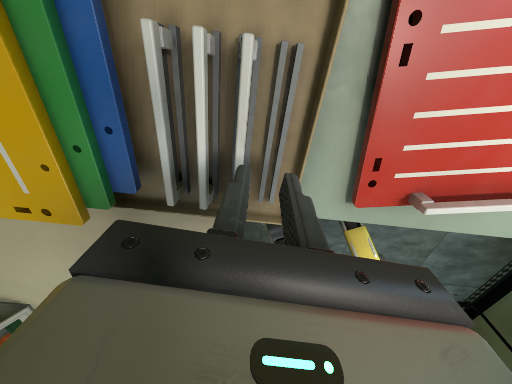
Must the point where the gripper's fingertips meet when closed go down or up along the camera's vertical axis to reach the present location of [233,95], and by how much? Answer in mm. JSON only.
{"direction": "up", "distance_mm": 80}

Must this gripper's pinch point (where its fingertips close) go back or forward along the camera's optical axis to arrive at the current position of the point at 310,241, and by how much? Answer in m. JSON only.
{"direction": "back", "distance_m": 0.063}

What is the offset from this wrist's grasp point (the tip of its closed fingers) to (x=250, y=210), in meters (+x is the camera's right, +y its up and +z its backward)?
(-0.014, -0.032, -0.094)

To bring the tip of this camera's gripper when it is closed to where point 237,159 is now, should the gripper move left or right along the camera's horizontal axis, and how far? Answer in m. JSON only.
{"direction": "left", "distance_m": 0.024}

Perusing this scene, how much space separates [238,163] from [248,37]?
89 millimetres

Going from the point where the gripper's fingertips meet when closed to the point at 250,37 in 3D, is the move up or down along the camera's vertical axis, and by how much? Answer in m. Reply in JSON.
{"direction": "up", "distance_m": 0.092}

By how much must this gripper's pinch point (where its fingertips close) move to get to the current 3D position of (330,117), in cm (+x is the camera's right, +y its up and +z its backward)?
(6.5, 6.4, -4.0)

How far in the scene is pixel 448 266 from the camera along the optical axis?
4.743 ft

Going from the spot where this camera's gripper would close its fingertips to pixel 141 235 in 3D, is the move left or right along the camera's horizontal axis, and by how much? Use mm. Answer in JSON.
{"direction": "left", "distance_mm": 42}

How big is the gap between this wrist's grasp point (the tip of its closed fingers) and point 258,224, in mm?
1148

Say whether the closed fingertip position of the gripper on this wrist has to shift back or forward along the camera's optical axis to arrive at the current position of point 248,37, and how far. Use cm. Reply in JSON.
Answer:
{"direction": "back", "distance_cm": 2.4}

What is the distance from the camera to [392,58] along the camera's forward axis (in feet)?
0.504

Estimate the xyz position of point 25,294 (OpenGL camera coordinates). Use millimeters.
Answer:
(-429, -191, -366)

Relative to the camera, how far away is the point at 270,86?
17.6 cm

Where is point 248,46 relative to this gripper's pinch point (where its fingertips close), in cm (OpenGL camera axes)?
(-1.3, 8.8, 2.2)

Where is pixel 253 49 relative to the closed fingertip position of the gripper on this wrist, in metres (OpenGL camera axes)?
(-0.009, 0.089, 0.018)

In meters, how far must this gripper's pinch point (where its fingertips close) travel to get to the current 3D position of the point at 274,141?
0.066

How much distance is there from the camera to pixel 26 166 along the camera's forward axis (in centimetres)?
16.5
